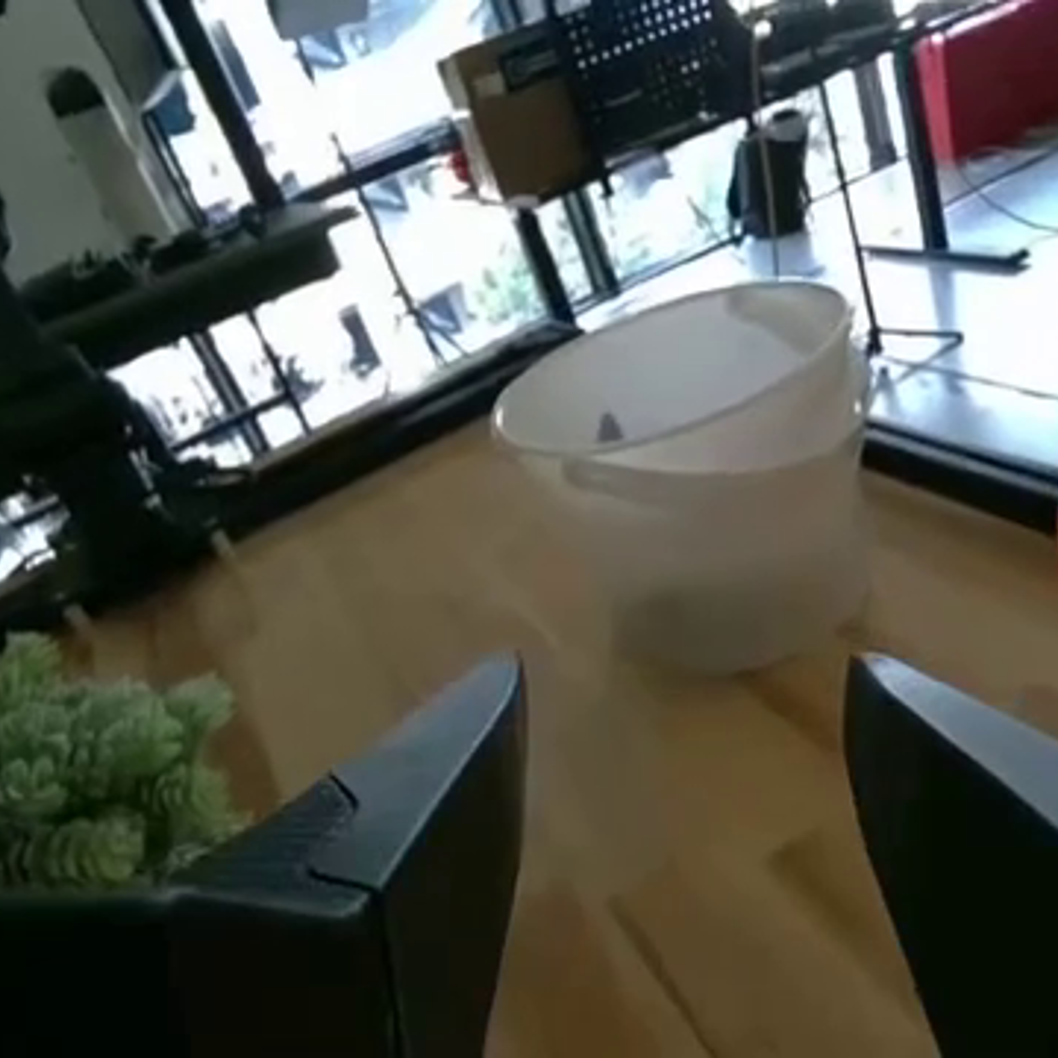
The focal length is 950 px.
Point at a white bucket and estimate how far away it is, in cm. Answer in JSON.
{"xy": [665, 395], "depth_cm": 44.8}
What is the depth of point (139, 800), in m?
0.262
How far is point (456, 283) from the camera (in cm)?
381.0
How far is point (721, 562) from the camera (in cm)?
34.4
